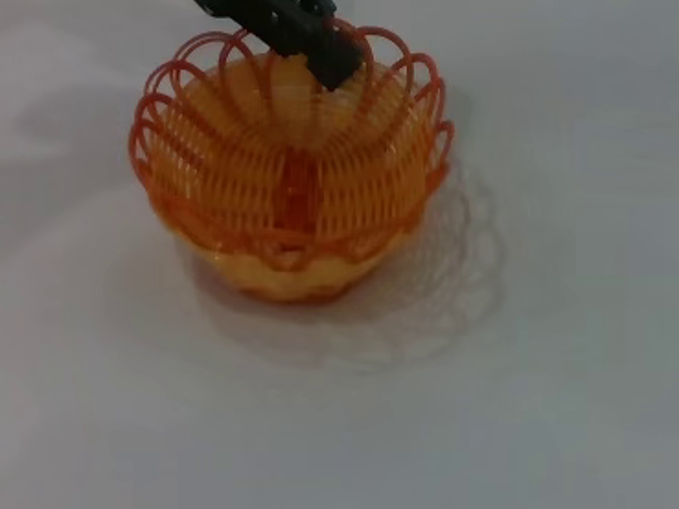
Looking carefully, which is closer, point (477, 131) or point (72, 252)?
point (72, 252)

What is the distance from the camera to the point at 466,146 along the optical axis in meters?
0.51

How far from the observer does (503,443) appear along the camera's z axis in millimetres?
341

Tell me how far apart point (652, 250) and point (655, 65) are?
17.5cm

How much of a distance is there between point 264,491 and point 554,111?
27.5cm

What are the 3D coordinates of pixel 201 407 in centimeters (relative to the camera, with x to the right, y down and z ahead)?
(-4.5, 5.0, 36.3)

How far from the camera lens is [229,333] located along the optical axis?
0.40 metres

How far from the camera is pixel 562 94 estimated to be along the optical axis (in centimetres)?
54.7

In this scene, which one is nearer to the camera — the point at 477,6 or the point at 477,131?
the point at 477,131

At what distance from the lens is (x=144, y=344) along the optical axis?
0.39 metres

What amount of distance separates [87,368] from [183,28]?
0.998 ft

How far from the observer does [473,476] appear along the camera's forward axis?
33.0 cm

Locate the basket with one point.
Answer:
(287, 168)

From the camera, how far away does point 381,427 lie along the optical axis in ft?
1.15

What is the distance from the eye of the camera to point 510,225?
0.45 m

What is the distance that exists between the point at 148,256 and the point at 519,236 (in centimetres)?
14.7

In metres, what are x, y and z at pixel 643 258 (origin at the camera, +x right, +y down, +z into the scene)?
(0.116, 0.001, 0.424)

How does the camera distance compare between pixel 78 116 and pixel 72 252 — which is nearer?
pixel 72 252
